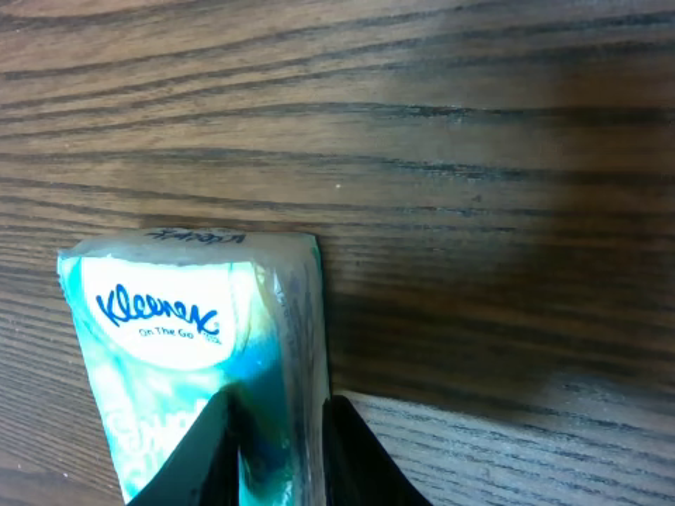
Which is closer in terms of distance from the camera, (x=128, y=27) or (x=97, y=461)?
(x=128, y=27)

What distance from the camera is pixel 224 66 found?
9.2 centimetres

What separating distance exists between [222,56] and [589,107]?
0.220 feet

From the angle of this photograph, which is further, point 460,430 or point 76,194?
point 76,194

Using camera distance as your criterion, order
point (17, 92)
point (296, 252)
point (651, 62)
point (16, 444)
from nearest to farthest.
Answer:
1. point (651, 62)
2. point (296, 252)
3. point (17, 92)
4. point (16, 444)

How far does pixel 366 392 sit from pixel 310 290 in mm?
29

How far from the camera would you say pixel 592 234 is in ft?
0.258

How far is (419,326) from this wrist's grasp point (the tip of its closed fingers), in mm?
32

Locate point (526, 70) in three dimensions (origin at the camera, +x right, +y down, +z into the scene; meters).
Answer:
(0.030, -0.029, 0.074)

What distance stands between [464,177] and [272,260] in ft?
0.124

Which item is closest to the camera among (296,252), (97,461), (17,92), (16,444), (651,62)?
(651,62)

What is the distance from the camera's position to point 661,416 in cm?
8.4

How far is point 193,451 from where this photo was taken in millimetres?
66

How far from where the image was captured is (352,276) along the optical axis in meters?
0.097

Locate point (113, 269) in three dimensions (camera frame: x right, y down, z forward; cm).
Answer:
(-4.6, 0.3, 8.9)

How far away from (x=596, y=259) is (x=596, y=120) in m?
0.023

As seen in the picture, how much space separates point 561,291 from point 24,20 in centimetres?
13.7

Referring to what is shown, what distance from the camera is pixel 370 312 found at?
0.098m

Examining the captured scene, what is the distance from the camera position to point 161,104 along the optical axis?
100 mm

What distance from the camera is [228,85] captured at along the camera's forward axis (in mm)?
93

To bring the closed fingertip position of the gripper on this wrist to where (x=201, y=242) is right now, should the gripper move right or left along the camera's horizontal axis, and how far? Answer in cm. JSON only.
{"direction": "left", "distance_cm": 2.0}

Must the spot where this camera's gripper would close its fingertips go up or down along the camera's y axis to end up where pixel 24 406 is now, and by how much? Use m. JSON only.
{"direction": "down", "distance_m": 0.026}

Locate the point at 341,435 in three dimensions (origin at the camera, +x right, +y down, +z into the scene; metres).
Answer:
(0.000, 0.030, 0.075)

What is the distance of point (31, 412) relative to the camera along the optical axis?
16.5cm

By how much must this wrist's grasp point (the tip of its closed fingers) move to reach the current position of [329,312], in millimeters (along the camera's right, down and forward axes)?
(7, -21, 7)

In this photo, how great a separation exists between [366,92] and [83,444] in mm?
158

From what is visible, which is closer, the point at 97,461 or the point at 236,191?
the point at 236,191
